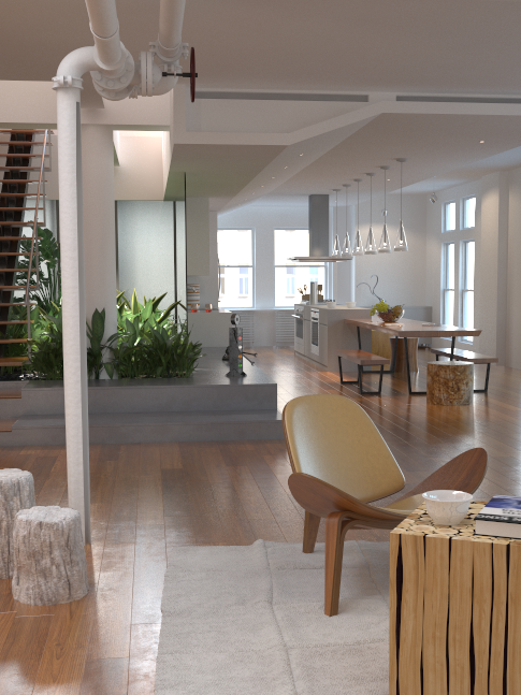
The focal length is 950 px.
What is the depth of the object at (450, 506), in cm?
288.6
